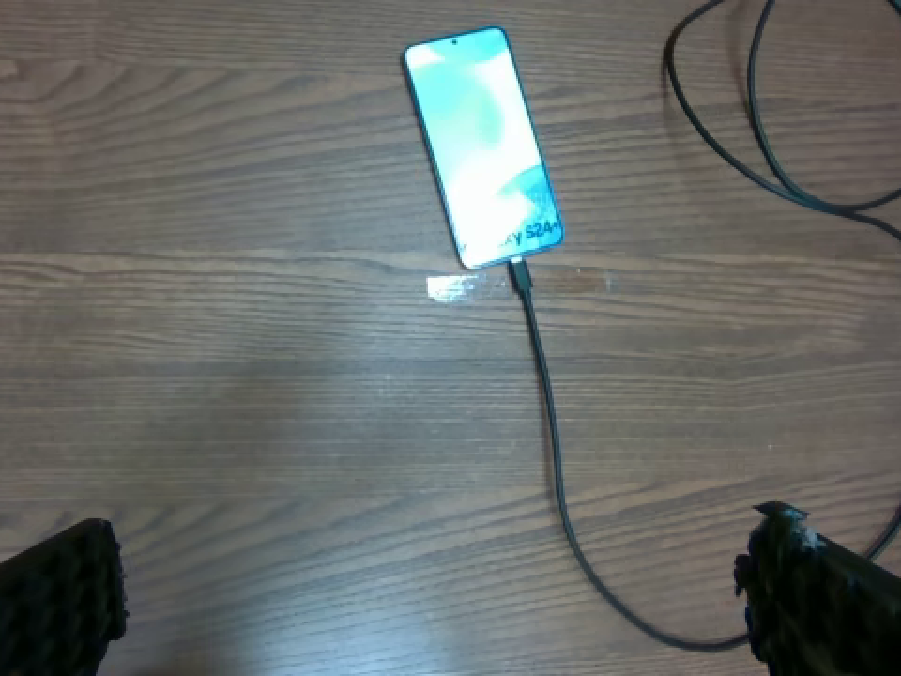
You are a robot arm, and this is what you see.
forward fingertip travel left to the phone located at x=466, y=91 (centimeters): 37.5
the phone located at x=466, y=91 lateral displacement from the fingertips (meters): 0.034 to the right
